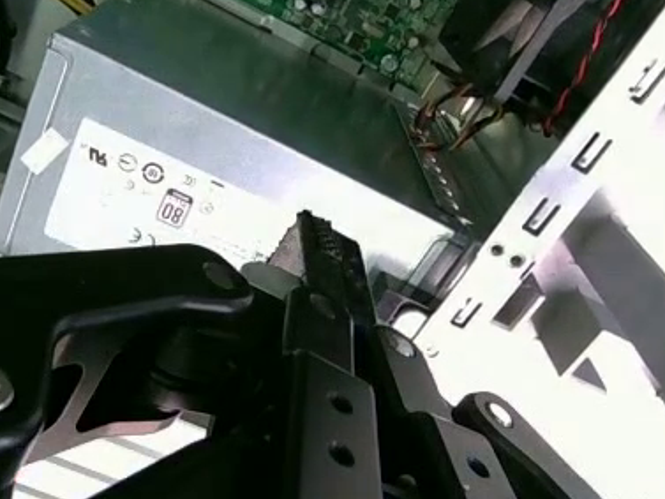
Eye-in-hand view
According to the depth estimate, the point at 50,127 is 20.4 cm from the camera.
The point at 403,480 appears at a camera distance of 9.9 cm.
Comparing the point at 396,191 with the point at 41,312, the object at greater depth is the point at 396,191.
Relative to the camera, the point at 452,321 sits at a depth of 22.6 cm.
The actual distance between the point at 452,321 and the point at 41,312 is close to 16.0 cm.
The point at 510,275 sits 21.8 cm from the camera.
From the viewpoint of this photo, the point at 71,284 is 9.1 cm away.
